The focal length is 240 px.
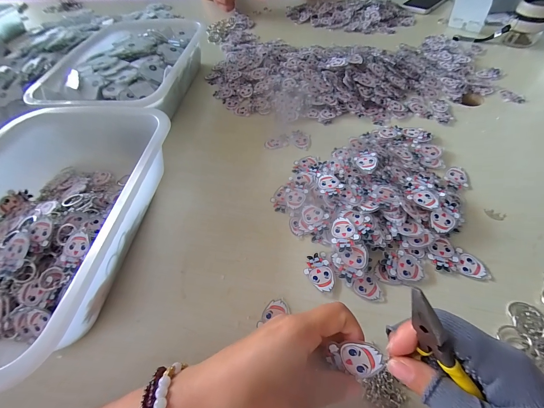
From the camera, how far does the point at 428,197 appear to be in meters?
0.30

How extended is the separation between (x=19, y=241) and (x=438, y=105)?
2.116 feet

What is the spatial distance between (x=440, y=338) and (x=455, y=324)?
23 mm

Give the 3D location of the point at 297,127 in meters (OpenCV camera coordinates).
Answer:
(0.046, -0.136, 0.434)

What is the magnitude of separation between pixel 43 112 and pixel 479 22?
905 mm

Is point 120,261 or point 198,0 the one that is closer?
point 120,261

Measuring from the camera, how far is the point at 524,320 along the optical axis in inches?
9.27

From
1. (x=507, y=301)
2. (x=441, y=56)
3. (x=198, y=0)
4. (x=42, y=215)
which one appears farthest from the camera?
(x=198, y=0)

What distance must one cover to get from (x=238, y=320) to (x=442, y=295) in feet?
0.72

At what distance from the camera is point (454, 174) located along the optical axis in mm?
345

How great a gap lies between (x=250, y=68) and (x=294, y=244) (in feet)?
1.40

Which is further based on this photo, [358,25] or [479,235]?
[358,25]

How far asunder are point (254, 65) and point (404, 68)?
1.027ft

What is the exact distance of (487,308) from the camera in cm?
24.8

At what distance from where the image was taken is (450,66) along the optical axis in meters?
0.49

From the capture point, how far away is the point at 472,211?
311 millimetres

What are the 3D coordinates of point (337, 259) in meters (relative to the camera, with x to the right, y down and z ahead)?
(0.076, 0.065, 0.282)

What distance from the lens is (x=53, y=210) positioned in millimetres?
304

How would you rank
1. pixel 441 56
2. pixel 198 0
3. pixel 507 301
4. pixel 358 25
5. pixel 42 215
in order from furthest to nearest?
1. pixel 198 0
2. pixel 358 25
3. pixel 441 56
4. pixel 42 215
5. pixel 507 301

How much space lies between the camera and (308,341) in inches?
6.61

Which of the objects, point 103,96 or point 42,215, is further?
point 103,96

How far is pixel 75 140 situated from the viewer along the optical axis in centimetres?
44.0

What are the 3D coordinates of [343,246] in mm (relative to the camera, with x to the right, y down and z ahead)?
(83, 50, 284)
